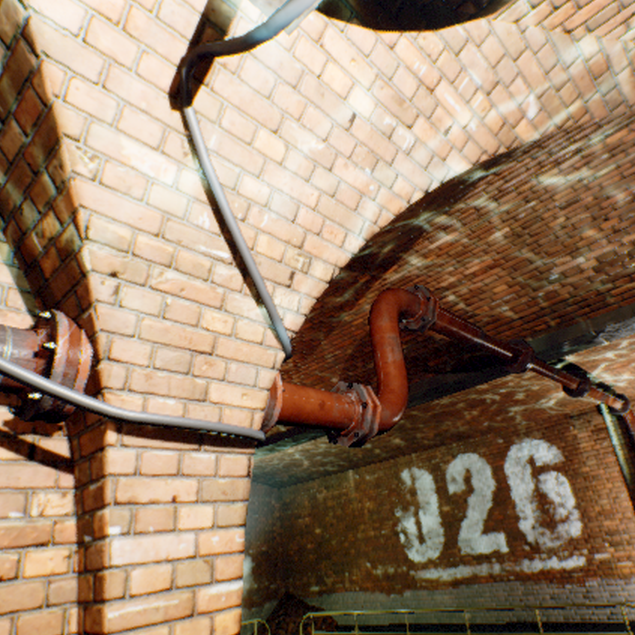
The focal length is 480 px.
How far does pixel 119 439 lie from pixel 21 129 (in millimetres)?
1048

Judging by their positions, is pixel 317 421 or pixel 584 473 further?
pixel 584 473

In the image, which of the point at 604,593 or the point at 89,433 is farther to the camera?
the point at 604,593

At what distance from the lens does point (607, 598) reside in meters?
7.98

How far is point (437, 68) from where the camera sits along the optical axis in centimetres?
225

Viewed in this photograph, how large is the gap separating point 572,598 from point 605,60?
30.9 feet

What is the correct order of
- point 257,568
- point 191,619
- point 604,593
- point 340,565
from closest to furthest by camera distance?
point 191,619 < point 604,593 < point 340,565 < point 257,568

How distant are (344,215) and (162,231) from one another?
88 cm

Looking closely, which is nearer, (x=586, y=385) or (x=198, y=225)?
(x=198, y=225)

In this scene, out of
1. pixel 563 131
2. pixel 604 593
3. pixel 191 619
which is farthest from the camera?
pixel 604 593

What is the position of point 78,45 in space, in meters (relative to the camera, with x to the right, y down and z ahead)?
(-0.70, -0.80, 1.55)

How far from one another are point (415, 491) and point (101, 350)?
1102 cm

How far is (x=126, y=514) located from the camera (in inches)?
62.2

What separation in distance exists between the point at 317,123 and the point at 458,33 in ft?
2.56

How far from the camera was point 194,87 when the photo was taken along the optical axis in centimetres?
177

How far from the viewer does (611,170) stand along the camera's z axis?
3396 mm

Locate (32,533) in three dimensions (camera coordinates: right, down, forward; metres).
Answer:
(-0.92, 0.71, 1.59)

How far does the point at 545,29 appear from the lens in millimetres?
2324

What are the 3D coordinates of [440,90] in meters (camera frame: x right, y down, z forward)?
(0.60, -1.07, 2.32)

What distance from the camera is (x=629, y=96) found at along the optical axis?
2779mm

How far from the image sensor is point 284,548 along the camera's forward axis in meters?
14.0

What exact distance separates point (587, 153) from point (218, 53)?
275 cm

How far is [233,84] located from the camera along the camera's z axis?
1845mm
